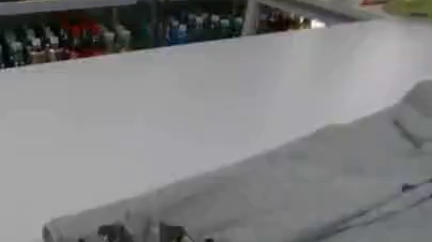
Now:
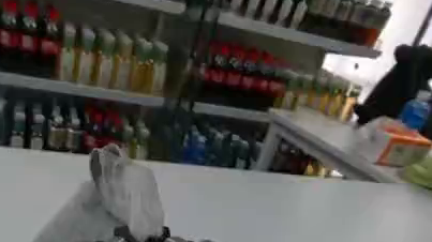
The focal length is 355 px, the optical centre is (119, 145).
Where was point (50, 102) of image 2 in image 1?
[22, 27]
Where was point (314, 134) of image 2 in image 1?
out of view
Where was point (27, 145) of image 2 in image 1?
hidden
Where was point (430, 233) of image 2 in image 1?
[427, 52]
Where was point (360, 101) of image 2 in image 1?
out of view
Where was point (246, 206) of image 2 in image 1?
[260, 66]
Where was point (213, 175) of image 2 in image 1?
[219, 47]
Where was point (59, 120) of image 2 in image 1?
[37, 43]
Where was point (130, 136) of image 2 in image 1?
[111, 41]
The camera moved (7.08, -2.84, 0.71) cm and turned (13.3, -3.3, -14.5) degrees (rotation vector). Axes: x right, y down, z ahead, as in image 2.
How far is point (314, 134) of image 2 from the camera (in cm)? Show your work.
Same point in image 1: out of view, so can't triangulate
Depth ~ 116.1 cm
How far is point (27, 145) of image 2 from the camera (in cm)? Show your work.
Same point in image 1: hidden, so can't triangulate
Depth ~ 139.5 cm
